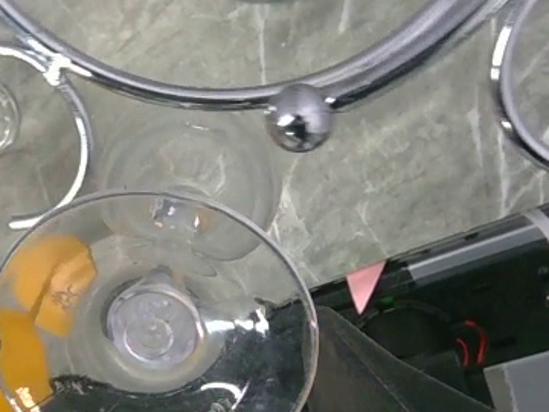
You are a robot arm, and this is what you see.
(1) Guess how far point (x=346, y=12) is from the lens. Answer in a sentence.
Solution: The range from the camera to point (x=346, y=12) is 37.7 cm.
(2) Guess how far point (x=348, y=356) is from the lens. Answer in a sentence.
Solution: The range from the camera to point (x=348, y=356) is 10.9 cm.
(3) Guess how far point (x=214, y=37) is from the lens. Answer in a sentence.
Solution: The range from the camera to point (x=214, y=37) is 38.7 cm.
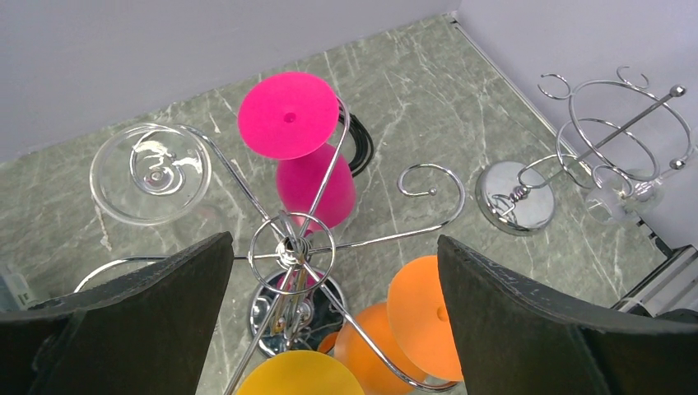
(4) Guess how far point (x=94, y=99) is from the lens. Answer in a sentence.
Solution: The range from the camera to point (x=94, y=99) is 56.6 cm.
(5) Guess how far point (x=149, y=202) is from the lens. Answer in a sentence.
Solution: The range from the camera to point (x=149, y=202) is 21.8 cm.
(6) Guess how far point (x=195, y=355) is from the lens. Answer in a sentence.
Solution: The range from the camera to point (x=195, y=355) is 11.5 cm.
